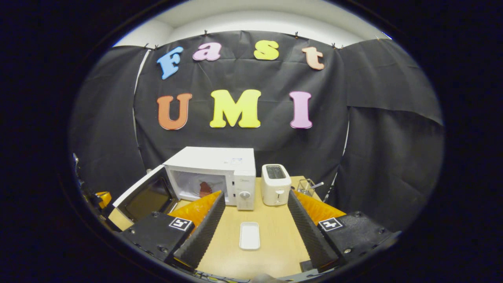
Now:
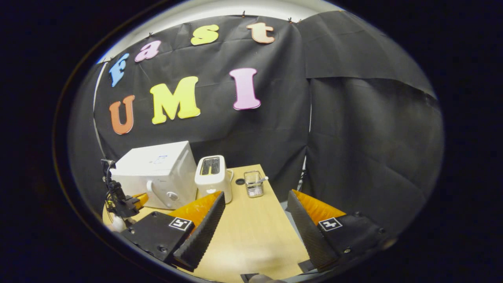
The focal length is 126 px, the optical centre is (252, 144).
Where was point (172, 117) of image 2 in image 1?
[232, 124]
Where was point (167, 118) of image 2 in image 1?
[227, 124]
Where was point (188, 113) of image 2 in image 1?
[249, 124]
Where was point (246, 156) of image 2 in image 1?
[293, 168]
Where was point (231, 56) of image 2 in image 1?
[290, 77]
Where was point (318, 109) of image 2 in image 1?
[354, 133]
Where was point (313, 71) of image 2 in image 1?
[353, 100]
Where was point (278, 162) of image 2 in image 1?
[316, 175]
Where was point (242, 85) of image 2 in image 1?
[299, 107]
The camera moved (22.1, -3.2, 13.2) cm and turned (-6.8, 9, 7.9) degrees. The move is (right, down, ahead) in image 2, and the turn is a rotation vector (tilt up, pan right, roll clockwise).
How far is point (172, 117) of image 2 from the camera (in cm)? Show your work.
Match in image 1: (232, 124)
Lens distortion: too large to triangulate
Depth ≈ 69.6 cm
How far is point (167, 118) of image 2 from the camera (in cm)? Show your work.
Match in image 1: (227, 124)
Lens distortion: too large to triangulate
Depth ≈ 68.7 cm
